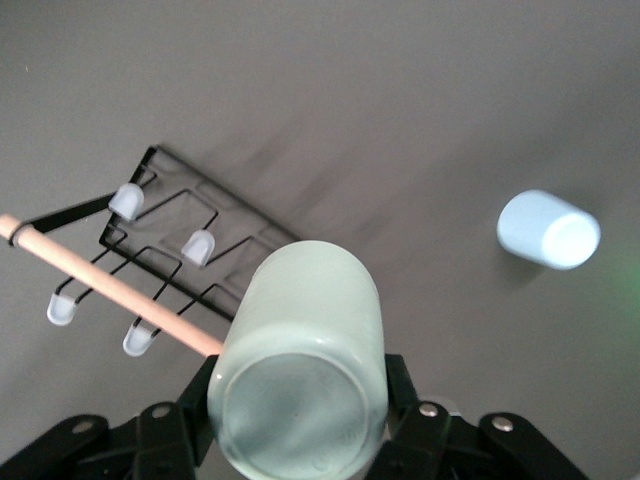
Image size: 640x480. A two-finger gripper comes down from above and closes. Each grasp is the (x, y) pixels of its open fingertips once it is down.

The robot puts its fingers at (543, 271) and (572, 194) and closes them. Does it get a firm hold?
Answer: Yes

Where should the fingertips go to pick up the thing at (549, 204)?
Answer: [[530, 269], [570, 194]]

